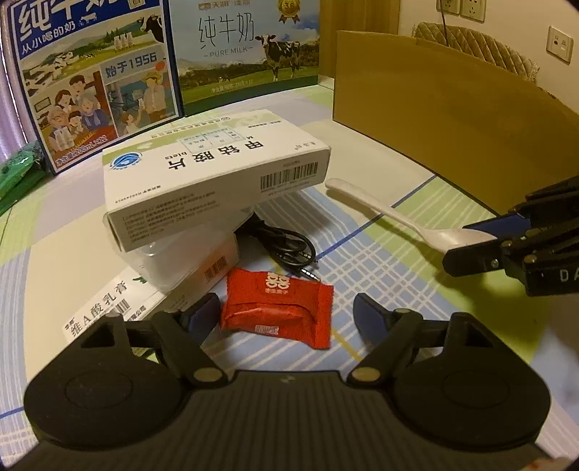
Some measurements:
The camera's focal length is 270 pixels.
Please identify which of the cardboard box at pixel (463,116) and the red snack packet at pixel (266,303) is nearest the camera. The red snack packet.
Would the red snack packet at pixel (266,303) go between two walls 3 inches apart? Yes.
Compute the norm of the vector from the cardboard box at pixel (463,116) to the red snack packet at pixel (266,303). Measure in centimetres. Around 23.8 centimetres.
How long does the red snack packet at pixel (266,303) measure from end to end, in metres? Around 0.061 metres.
